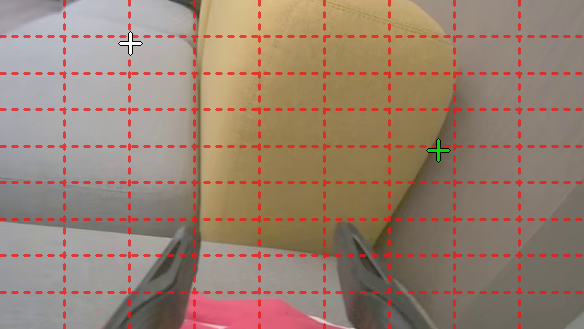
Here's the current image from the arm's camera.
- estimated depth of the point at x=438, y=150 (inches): 20.5
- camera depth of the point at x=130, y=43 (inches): 42.0
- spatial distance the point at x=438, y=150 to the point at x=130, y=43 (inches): 38.5
